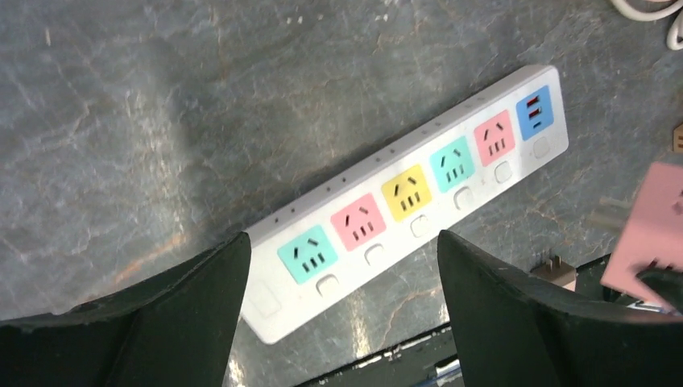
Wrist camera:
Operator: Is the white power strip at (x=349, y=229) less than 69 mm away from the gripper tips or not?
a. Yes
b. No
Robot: b.
